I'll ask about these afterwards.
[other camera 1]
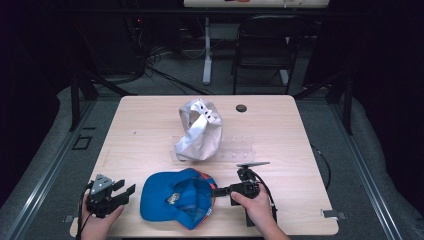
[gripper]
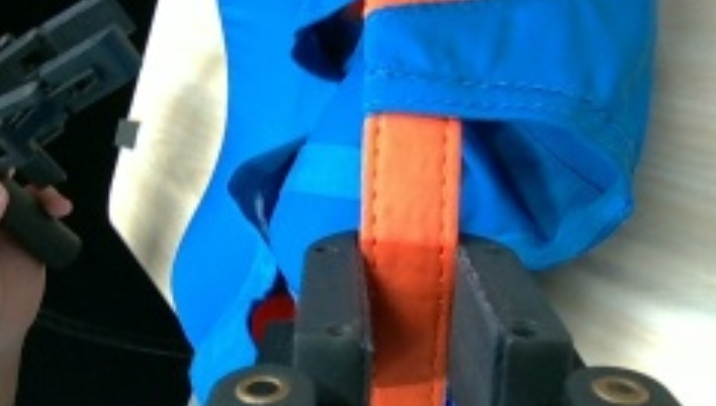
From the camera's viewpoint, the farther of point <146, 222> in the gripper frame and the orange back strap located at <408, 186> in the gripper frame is point <146, 222> in the gripper frame.
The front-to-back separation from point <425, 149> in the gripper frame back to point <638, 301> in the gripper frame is 4 centimetres.
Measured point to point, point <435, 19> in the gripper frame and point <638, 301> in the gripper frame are 8 centimetres apart.
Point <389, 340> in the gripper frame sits 10 centimetres from the camera.
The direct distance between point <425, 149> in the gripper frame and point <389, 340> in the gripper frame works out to 3 centimetres.
